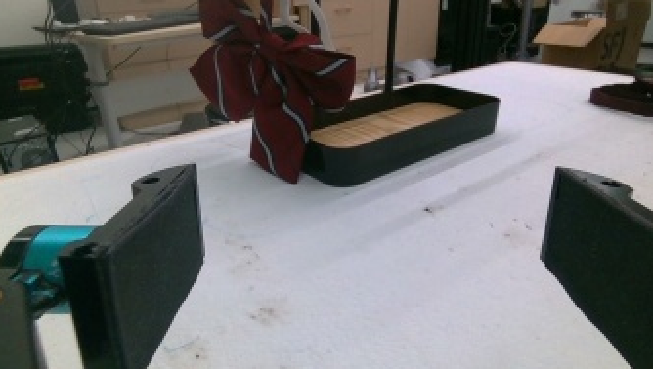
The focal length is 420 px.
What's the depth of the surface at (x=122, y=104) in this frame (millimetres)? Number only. 1733
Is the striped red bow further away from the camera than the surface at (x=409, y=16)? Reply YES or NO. NO.
